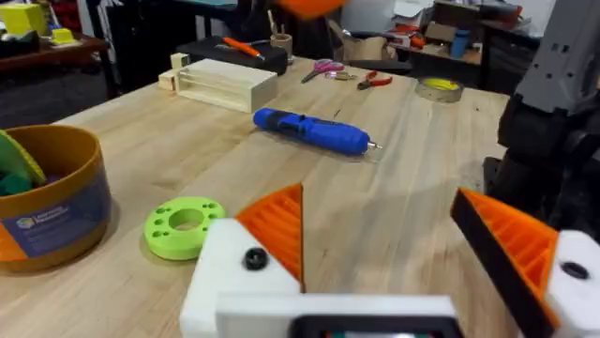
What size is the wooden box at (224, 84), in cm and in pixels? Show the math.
Physical size ≈ 21.4 cm
Edge pixels: (175, 75), (275, 95)
Size in pixels = √((275 − 175)² + (95 − 75)²) = 102 px
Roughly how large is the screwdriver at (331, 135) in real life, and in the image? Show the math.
Physical size ≈ 22.7 cm
Edge pixels: (252, 116), (380, 148)
Size in pixels = √((380 − 252)² + (148 − 116)²) = 132 px
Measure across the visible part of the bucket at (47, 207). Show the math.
Physical size ≈ 15.4 cm
Edge pixels: (55, 125), (55, 266)
Size in pixels = 266 − 125 = 141 px
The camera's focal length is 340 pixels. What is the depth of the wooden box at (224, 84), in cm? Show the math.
Depth = focal length × physical size / size in pixels = 340 × 21.4 / 102 = 71.3 cm
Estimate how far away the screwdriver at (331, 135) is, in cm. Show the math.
Depth = focal length × physical size / size in pixels = 340 × 22.7 / 132 = 58.5 cm
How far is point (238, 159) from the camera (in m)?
0.527
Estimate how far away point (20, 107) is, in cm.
250.8
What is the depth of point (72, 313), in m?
0.299
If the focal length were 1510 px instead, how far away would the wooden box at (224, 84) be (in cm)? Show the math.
Depth = focal length × physical size / size in pixels = 1510 × 21.4 / 102 = 316.8 cm
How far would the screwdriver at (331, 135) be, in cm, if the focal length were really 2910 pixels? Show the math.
Depth = focal length × physical size / size in pixels = 2910 × 22.7 / 132 = 500.4 cm
